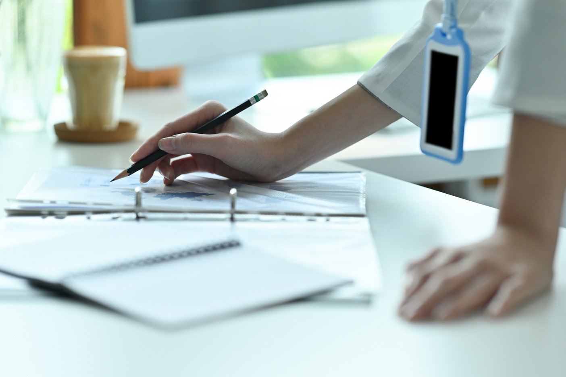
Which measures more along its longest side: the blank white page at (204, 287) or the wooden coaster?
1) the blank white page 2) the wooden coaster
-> 1)
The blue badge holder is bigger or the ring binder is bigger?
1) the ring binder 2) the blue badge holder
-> 1)
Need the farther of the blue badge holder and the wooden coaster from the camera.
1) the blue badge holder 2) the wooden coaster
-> 2)
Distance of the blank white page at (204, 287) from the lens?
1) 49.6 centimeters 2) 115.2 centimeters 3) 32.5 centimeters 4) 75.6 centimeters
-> 4)
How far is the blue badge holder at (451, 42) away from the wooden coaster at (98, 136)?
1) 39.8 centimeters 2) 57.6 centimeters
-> 2)
